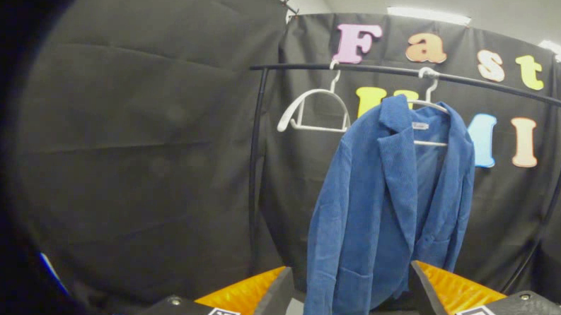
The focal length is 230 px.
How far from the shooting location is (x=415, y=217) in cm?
38.4

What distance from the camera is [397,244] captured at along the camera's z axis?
421 millimetres

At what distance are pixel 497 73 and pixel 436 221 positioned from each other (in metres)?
1.11

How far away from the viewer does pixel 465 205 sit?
0.47 m

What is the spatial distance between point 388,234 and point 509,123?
40.38 inches

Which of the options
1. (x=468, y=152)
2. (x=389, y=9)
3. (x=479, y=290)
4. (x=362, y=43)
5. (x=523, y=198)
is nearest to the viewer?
(x=479, y=290)

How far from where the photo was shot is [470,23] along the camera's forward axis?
5.340ft

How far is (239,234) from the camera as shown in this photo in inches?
44.74

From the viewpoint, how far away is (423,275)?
103mm

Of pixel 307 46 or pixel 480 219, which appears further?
pixel 307 46

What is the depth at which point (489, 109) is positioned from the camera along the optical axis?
29.59 inches

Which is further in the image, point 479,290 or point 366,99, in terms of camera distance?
point 366,99

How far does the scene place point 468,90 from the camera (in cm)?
81.9

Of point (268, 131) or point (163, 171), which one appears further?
point (268, 131)

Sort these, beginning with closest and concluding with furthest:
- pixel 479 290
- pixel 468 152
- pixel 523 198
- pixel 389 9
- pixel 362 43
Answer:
1. pixel 479 290
2. pixel 468 152
3. pixel 523 198
4. pixel 362 43
5. pixel 389 9

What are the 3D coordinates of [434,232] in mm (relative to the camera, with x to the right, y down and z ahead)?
(378, 231, 451)

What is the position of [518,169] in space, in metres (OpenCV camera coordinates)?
(1.165, 0.083, 0.653)

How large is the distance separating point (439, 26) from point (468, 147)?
110.1cm

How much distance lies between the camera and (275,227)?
48.56 inches

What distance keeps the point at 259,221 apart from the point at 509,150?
1.43 metres

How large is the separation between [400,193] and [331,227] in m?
0.15

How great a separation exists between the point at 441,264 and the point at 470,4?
3.00 meters

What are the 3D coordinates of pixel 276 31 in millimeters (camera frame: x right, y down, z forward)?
(-87, -901, 1240)
